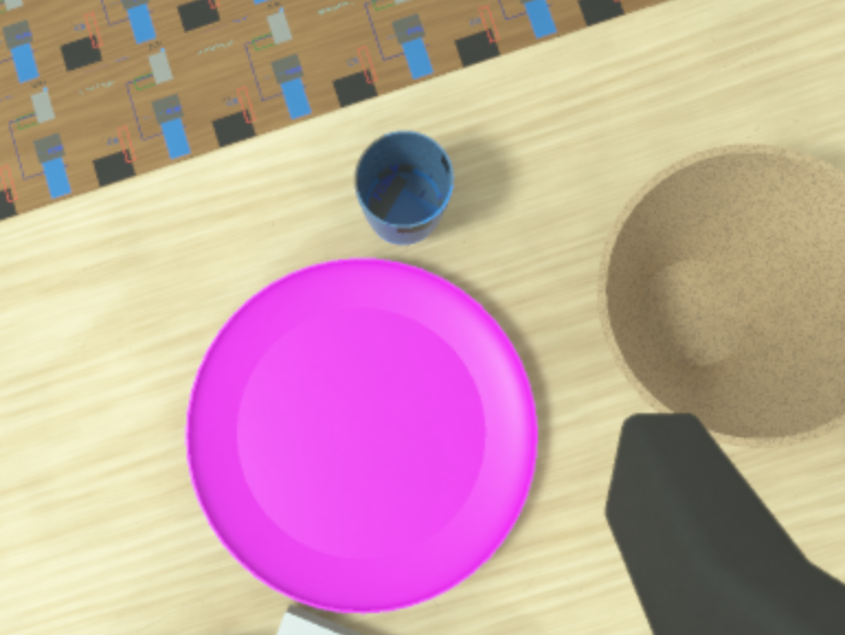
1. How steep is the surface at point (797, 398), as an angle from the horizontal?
63 deg.
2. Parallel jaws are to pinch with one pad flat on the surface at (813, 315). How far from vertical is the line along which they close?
61 deg.
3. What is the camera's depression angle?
83 deg.
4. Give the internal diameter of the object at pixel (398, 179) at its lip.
5 cm.
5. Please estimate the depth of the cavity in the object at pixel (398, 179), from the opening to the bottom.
5 cm.
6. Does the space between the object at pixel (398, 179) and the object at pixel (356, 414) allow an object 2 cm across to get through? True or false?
False.
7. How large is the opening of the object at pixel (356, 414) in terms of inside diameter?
18 cm.
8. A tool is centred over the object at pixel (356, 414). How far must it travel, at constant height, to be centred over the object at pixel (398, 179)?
12 cm.
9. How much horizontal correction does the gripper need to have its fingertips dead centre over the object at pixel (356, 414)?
1 cm.
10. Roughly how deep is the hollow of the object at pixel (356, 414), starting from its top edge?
1 cm.
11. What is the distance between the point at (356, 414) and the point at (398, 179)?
13 cm.
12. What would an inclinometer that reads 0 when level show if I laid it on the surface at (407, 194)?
0 deg.
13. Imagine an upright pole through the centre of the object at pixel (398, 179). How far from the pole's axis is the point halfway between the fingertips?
12 cm.
